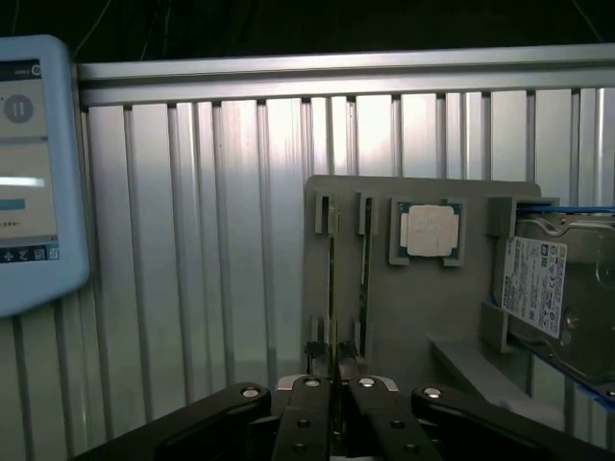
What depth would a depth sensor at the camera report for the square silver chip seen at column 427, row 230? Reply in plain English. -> The camera is 12.6 inches from the square silver chip seen at column 427, row 230.
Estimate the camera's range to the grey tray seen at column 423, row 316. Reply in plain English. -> I'd estimate 13.3 inches.
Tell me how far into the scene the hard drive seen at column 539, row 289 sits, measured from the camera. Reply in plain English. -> 10.3 inches from the camera.
